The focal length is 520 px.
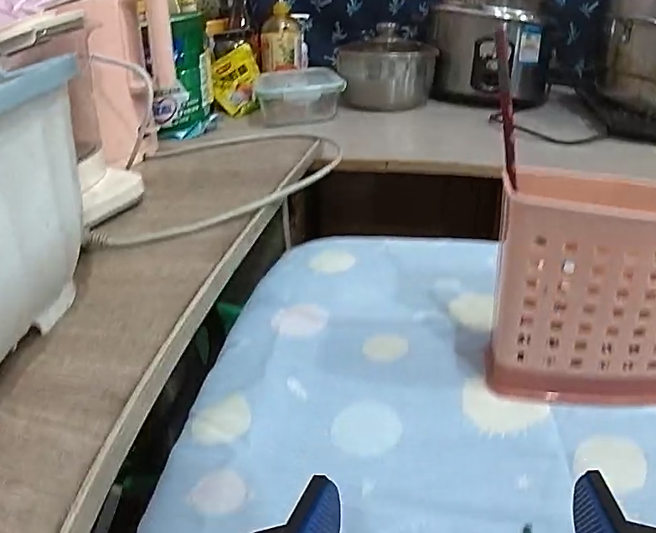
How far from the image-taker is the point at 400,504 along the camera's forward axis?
270mm

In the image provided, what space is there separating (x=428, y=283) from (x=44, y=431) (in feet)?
1.127

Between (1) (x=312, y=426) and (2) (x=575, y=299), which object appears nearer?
(2) (x=575, y=299)

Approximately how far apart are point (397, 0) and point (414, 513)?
3.756ft

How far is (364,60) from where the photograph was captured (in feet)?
2.786

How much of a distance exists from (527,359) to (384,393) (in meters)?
0.102

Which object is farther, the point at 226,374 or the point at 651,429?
the point at 226,374

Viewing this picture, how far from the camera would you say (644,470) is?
0.258 m

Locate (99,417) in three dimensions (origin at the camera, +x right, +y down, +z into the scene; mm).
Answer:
(-136, 79, 267)

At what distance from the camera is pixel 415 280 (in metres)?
0.476

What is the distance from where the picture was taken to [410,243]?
0.541 m

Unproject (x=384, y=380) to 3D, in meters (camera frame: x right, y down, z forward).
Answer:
(0.040, 0.081, 0.362)

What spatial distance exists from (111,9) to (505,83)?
1.640ft

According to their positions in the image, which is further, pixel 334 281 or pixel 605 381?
pixel 334 281

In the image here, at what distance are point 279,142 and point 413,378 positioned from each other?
412mm

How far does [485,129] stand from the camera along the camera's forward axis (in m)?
0.788

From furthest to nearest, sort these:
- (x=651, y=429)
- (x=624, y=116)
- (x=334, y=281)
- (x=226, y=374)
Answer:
(x=624, y=116) > (x=334, y=281) > (x=226, y=374) > (x=651, y=429)

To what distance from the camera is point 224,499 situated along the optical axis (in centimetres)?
28.6

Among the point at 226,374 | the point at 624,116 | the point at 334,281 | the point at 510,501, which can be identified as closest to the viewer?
the point at 510,501

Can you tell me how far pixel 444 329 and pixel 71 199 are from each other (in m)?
0.306

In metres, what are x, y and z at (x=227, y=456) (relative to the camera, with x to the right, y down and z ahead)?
(-0.070, 0.119, 0.316)

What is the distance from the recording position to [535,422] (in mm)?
308

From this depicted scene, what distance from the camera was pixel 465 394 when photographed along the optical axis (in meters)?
0.341
